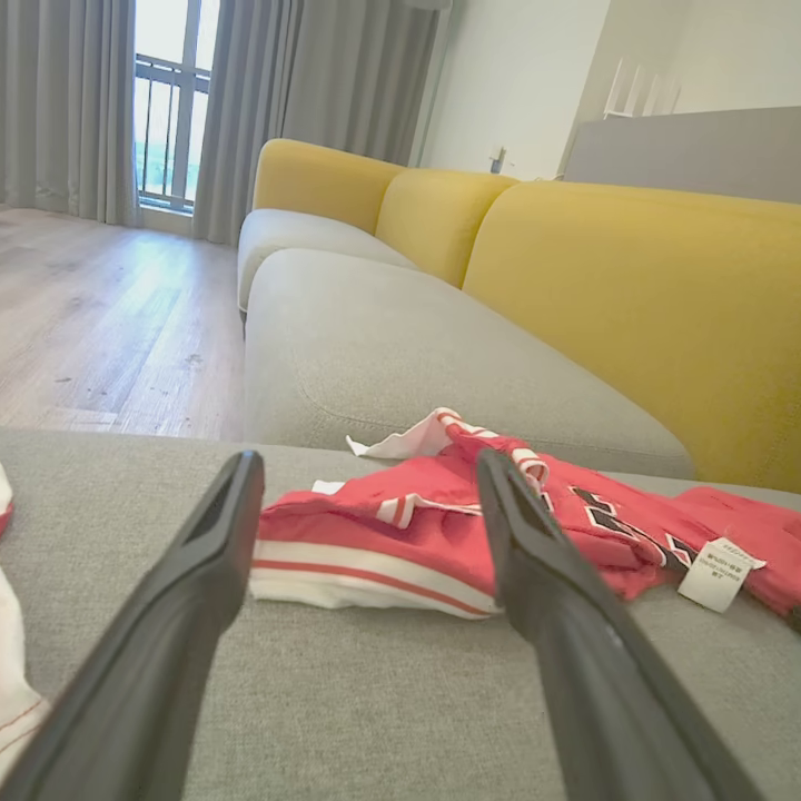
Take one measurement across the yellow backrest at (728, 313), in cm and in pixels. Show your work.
True size ≈ 41.2 cm
Endpoints: (696, 469), (753, 200)
Apparent size = √((753 - 696)² + (469 - 200)²) = 275 px
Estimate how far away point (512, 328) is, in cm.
109.2
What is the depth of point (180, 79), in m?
3.145
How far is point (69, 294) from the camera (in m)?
1.841
